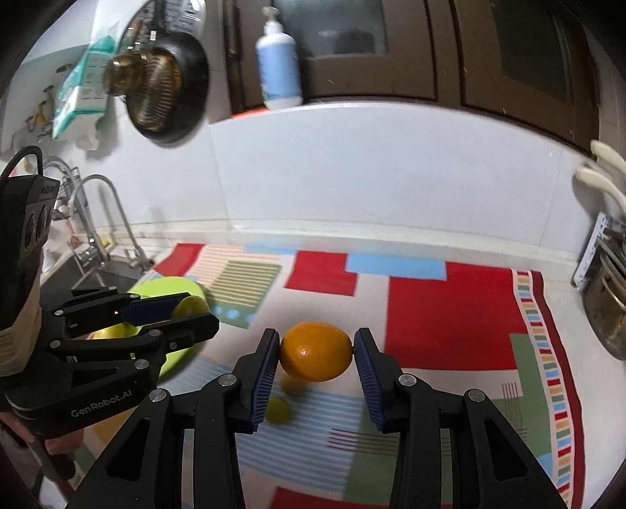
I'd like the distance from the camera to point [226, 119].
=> 33.2 cm.
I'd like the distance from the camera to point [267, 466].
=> 15.7 cm.
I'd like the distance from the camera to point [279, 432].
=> 18.6 cm.
